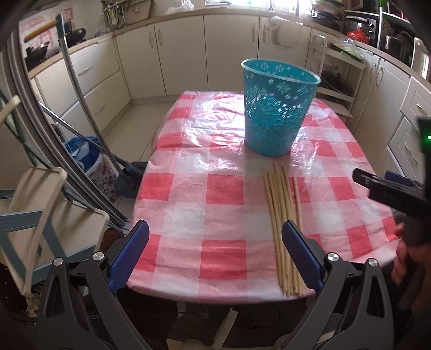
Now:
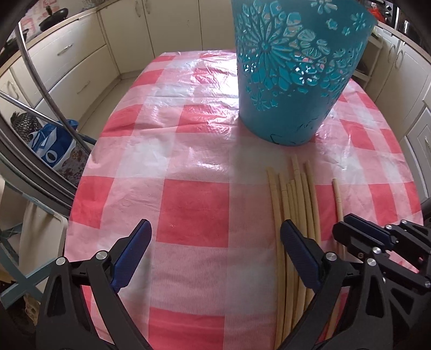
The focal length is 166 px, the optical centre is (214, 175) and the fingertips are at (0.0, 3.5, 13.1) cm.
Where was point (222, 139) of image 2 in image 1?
[236, 154]
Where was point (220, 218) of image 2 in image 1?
[239, 191]
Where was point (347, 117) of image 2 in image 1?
[316, 137]
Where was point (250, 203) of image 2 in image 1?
[253, 185]
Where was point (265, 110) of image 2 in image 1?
[259, 138]
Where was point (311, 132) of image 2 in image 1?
[286, 149]
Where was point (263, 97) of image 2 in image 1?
[258, 131]
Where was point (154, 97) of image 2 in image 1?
[190, 127]
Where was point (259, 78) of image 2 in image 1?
[256, 122]
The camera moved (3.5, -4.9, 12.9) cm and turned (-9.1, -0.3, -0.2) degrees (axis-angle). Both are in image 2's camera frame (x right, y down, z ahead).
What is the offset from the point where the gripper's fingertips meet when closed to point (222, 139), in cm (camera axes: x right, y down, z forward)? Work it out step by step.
In image 1: (236, 154)
Lens distortion: small
With the camera's turn undone = (236, 154) rotated by (9.1, 0.3, 0.2) degrees = (238, 126)
Shift in x = 238 − 222 = 16 px
Pixels from centre = 238 − 214 = 24 px
Depth = (focal length × move right − pixels from centre × move ahead) / shift = (166 × 3.5 − 24 × 12.9) / 16 = (581 − 309.6) / 16 = 271.4 / 16 = 17.0 cm
Right of the camera = (x − centre x) × depth / focal length = (222 − 214) × 17.0 / 166 = 0.8 cm
Down from the camera = (y − centre y) × depth / focal length = (139 − 175) × 17.0 / 166 = -3.7 cm
Offset = (right, down, depth) − fingertips = (0.8, -3.7, 17.0) − (0.0, 3.5, 13.1) = (0.8, -7.2, 3.9) cm
If I closed now, would that point be between the fingertips? no
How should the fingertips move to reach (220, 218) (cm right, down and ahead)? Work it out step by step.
In image 1: (239, 191)
Lens distortion: small
With the camera's turn undone = (239, 191) rotated by (9.1, 0.3, 0.2) degrees = (240, 165)
Shift in y = 165 − 218 = -53 px
Pixels from centre = 165 − 175 = -10 px
Depth = (focal length × move down − pixels from centre × move ahead) / shift = (166 × (-4.9) − (-10) × 12.9) / (-53) = (-813.4 − (-129)) / (-53) = -684.4 / (-53) = 12.9 cm
Right of the camera = (x − centre x) × depth / focal length = (220 − 214) × 12.9 / 166 = 0.5 cm
Down from the camera = (y − centre y) × depth / focal length = (218 − 175) × 12.9 / 166 = 3.3 cm
Offset = (right, down, depth) − fingertips = (0.5, 3.3, 12.9) − (0.0, 3.5, 13.1) = (0.5, -0.2, -0.2) cm
If I closed now, would that point be between the fingertips? yes
